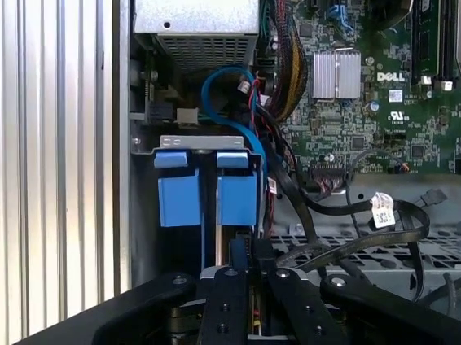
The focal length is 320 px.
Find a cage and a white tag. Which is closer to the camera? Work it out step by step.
Cage: pixel (198, 142), depth ≈ 16.9 cm
White tag: pixel (383, 210), depth ≈ 20.8 cm
Depths: 16.9 < 20.8
Answer: cage
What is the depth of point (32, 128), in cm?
32.4
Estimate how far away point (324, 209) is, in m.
0.295
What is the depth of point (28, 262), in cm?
33.0
